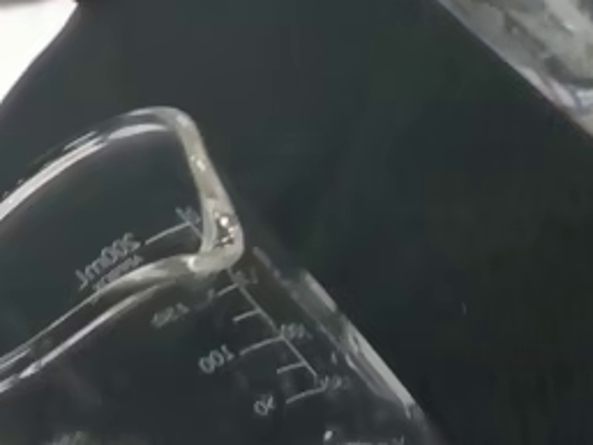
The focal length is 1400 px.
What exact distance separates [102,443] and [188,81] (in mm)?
312

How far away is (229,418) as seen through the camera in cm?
24.5

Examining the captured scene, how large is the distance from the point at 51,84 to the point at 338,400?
388mm

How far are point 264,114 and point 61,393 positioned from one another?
0.836 feet

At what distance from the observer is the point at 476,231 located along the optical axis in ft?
1.16

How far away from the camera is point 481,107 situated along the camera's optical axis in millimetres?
395

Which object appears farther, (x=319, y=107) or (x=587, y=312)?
(x=319, y=107)

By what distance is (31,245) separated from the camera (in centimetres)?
27.9

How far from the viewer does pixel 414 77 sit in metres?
0.43

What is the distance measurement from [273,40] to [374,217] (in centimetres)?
15.0

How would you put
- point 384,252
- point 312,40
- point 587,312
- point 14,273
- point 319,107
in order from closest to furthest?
point 14,273
point 587,312
point 384,252
point 319,107
point 312,40

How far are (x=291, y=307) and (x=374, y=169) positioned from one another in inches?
6.06

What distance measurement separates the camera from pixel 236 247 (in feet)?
0.76

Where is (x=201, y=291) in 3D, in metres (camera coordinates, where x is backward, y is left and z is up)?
(-0.233, 0.016, -0.011)

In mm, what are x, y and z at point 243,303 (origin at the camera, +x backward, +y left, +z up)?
(-242, 9, -14)

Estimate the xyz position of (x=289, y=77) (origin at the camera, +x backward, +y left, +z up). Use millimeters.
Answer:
(-485, 2, 50)

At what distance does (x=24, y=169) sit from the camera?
56.3 cm

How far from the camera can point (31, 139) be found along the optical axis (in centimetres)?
58.5

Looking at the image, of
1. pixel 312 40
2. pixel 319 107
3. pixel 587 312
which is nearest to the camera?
pixel 587 312

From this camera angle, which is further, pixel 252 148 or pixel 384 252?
pixel 252 148

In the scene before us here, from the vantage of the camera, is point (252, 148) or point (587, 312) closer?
point (587, 312)

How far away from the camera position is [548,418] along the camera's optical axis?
0.953ft

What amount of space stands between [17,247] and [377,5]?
0.24 m
